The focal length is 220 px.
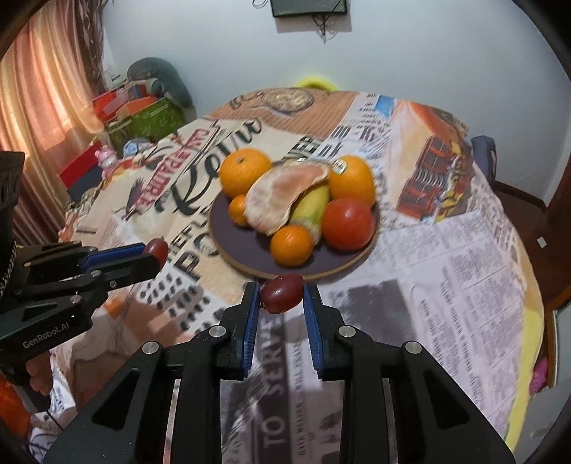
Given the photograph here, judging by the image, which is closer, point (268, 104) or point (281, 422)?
point (281, 422)

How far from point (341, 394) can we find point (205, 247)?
0.658ft

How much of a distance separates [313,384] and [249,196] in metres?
0.170

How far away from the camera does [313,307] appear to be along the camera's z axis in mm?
97

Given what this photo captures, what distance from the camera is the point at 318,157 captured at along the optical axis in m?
0.344

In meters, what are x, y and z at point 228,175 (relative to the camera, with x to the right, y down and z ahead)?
(-0.056, -0.069, 0.239)

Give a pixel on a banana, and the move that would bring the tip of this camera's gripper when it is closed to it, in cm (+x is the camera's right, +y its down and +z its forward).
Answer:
[310, 207], offset (3.0, -6.5, 8.5)

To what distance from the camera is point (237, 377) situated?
0.214 feet

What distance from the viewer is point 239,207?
9.07 inches

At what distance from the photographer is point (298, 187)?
0.704 feet

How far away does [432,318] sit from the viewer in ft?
0.505

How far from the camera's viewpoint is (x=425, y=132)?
330 mm

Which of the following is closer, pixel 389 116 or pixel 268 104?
pixel 389 116

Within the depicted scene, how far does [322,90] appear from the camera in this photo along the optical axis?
0.508 meters

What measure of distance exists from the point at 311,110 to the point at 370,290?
1.440 feet

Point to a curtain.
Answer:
(43, 89)

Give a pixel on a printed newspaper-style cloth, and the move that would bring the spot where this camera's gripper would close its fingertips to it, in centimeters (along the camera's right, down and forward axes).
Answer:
[445, 268], offset (17.3, -0.3, 5.2)

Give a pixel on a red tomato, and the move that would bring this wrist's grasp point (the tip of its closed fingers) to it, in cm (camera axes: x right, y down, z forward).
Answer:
(348, 222), offset (5.8, -4.8, 5.5)

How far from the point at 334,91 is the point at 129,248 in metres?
0.623

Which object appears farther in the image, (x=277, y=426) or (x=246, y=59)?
(x=246, y=59)

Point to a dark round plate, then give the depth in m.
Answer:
(228, 232), 0.237 m

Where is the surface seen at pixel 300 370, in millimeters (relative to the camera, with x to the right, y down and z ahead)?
(17, 102, 146)
